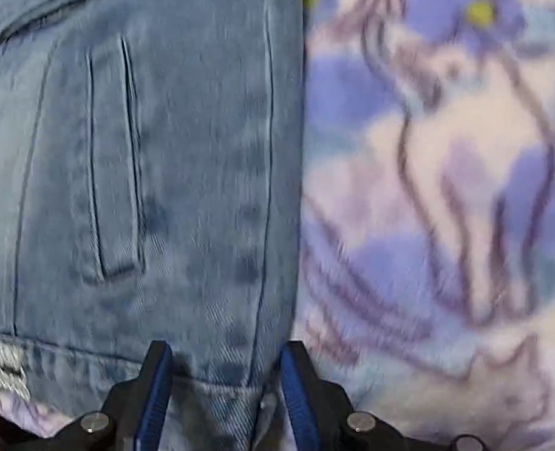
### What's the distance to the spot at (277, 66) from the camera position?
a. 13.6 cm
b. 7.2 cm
a

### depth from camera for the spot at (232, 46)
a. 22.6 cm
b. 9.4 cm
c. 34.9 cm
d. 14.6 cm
d

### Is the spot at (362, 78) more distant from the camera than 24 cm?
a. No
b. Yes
a

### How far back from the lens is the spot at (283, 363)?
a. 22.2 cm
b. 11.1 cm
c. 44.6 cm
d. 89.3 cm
b

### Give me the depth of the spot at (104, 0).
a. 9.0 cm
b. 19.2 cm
b

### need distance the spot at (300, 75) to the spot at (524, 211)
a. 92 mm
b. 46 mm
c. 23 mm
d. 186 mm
a

